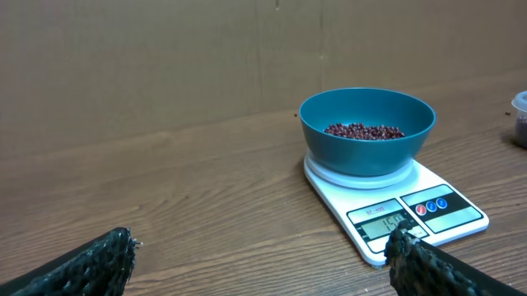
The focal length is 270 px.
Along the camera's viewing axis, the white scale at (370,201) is 31.4 cm out.
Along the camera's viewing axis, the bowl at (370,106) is 41.4 cm out.
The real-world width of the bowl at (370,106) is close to 13.5 cm.
